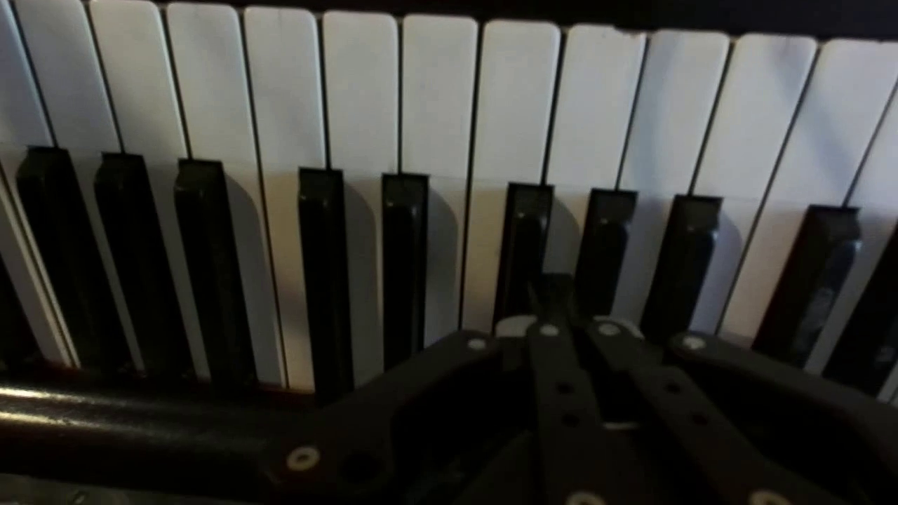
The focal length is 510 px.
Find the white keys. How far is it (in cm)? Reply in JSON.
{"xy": [515, 99], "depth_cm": 15.6}
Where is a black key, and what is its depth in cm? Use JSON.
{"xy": [525, 231], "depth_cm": 16.7}
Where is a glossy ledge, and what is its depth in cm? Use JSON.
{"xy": [127, 420], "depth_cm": 20.1}
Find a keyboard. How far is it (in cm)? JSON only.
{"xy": [436, 139], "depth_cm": 16.4}
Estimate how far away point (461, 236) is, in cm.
17.9
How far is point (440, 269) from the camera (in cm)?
18.6
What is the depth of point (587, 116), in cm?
15.7
